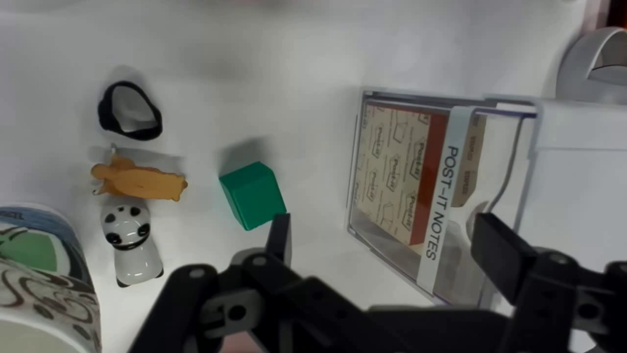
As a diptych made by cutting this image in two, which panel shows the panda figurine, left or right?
Left
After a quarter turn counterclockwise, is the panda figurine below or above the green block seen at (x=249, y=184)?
Below
